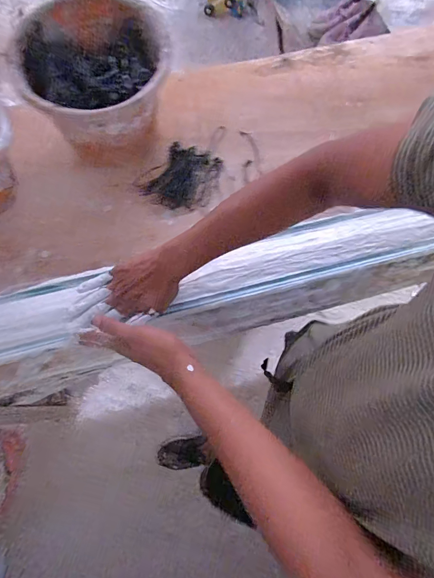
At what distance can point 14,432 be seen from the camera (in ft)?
3.833

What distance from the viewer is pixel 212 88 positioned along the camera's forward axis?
2.533 ft

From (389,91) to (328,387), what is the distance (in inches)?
30.12

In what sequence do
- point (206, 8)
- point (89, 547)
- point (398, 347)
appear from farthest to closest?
point (206, 8)
point (89, 547)
point (398, 347)

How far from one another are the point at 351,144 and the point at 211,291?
487mm

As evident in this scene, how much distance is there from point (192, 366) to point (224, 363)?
1.044 meters

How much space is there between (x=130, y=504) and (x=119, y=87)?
140.2 centimetres

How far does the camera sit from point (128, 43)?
59.9cm

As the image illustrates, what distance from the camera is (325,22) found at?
1.197 m

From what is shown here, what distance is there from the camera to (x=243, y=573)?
129.3cm

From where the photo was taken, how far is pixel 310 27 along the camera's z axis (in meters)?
1.214

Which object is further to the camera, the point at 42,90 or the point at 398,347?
the point at 42,90

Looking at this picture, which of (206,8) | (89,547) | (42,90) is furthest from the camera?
(206,8)

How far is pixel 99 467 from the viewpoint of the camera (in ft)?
4.285

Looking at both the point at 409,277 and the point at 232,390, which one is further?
the point at 232,390

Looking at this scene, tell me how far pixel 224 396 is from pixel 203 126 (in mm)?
593

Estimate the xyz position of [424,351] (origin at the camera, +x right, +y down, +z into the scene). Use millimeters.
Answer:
(160, 48, 282)

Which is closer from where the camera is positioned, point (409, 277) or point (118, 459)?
point (409, 277)

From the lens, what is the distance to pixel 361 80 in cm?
83.4

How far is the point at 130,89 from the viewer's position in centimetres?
55.6

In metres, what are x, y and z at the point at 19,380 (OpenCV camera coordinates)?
(-0.335, 0.154, 0.571)

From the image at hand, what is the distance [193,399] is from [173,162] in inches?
19.41

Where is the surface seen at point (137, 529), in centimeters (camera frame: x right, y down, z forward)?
(-30.2, 89.6, 131.4)
